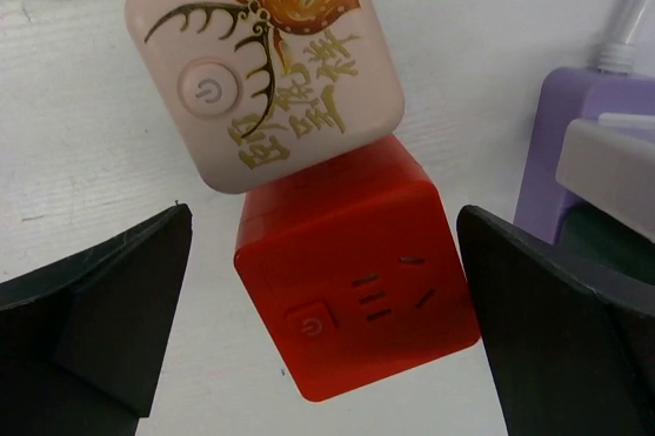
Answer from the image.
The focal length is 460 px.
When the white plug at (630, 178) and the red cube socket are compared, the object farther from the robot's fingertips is the white plug.
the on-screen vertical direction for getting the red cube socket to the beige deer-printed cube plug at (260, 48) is up
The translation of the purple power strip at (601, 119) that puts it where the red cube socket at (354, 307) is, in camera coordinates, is 0.100 metres to the left, 0.058 metres down and 0.048 metres back.
